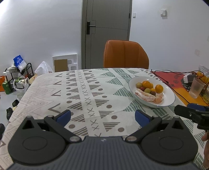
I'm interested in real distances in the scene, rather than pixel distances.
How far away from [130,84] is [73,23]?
4.953ft

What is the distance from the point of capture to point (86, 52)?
1618 mm

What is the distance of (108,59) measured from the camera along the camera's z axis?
729 millimetres

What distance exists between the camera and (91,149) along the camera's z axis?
4.9 cm

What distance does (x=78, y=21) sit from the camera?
4.237 feet

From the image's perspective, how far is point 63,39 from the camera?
140.2 cm

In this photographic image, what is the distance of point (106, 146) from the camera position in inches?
2.03

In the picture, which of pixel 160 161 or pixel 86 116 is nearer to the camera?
pixel 160 161

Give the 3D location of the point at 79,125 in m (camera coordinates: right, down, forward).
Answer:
(-0.065, 0.102, 0.244)

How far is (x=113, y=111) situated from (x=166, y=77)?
492 millimetres

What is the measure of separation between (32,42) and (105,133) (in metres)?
1.843

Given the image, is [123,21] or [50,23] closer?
[50,23]

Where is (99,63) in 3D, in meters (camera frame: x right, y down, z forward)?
(-0.070, -0.439, 1.786)

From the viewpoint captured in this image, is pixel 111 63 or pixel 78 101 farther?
pixel 111 63

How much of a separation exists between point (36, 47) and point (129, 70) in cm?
164.3

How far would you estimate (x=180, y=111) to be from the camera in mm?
129

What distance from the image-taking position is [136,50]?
0.843 meters

